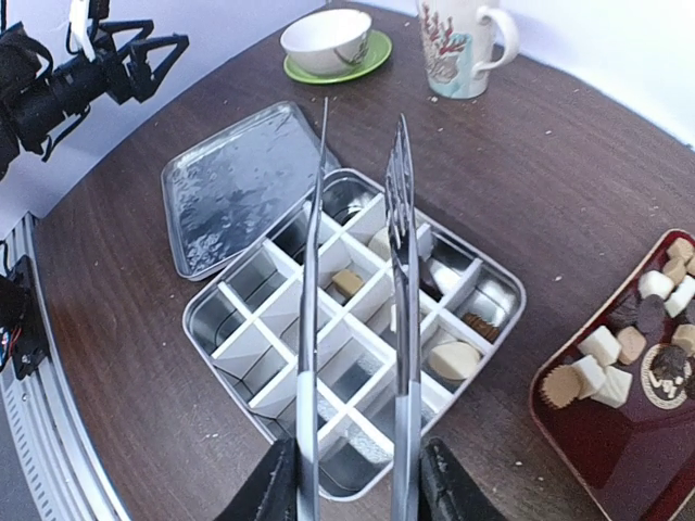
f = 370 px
<question>Moving the chocolate at column 665, row 364 away from the photo's centre by pulling: which side is the puller on, right or left?</question>
<answer>Right.</answer>
<question>Sweeping right in the camera image, does the gripper travel away from or toward the chocolate at column 665, row 364?</question>
<answer>Toward.</answer>
